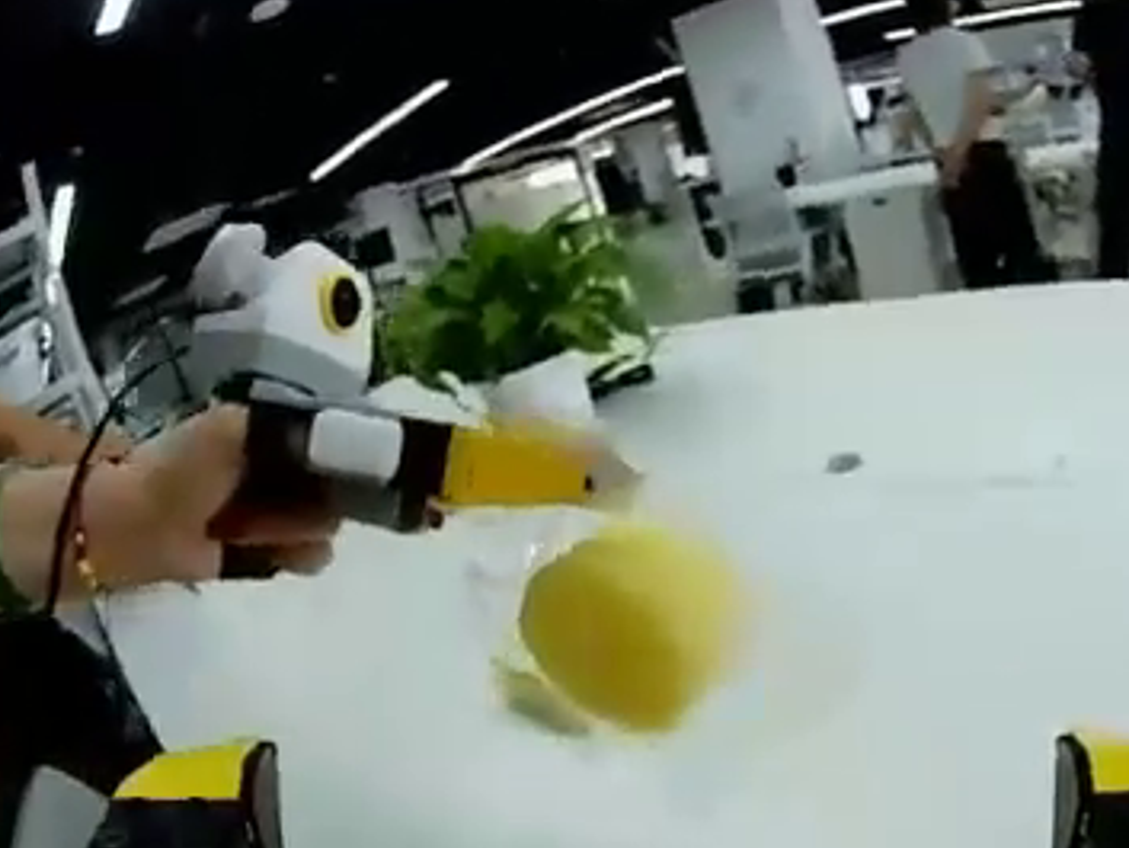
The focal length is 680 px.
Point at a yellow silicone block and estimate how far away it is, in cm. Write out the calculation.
Location: (625, 625)
Opposite edges: (560, 547), (705, 692)
Size in the image = √((705 − 560)² + (692 − 547)²) = 205 px
True size ≈ 7.2 cm
Distance = focal length × true size / size in the image = 680 × 7.2 / 205 = 23.9 cm
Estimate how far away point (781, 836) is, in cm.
30.7
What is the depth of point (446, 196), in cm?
582.1
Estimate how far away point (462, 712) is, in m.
0.480
